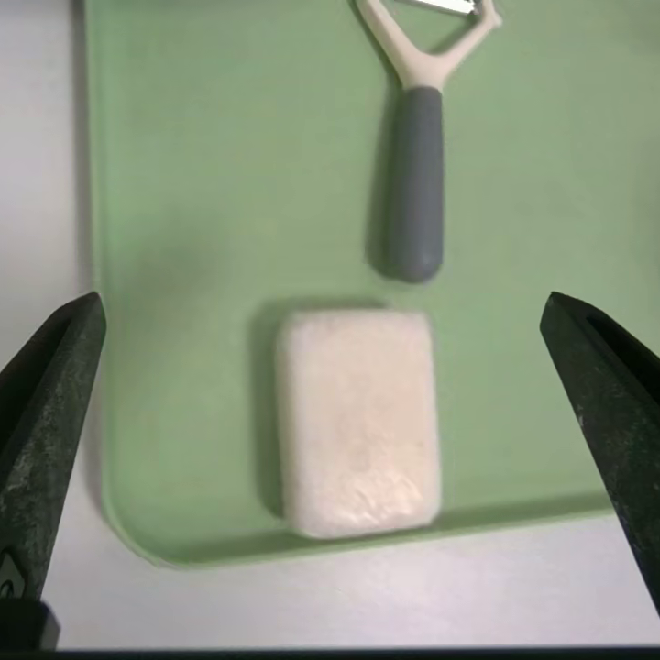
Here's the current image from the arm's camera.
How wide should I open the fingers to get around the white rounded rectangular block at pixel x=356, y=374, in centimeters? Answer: Approx. 6.3 centimeters
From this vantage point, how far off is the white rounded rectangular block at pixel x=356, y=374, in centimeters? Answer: Approx. 22.9 centimeters
